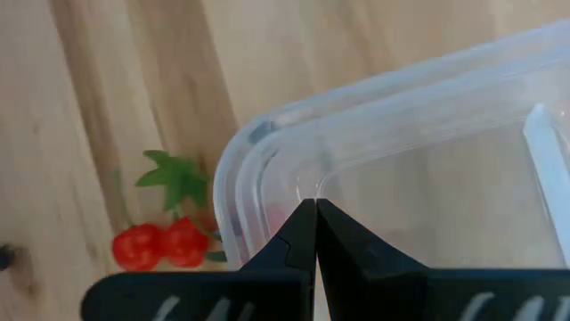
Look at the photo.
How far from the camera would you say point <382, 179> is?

~14.3 cm

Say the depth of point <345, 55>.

~14.3 cm

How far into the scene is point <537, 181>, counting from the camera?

~13.4 cm

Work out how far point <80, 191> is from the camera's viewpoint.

~16.6 cm

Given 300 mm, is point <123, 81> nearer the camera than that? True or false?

True

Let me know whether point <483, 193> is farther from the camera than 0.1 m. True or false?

True

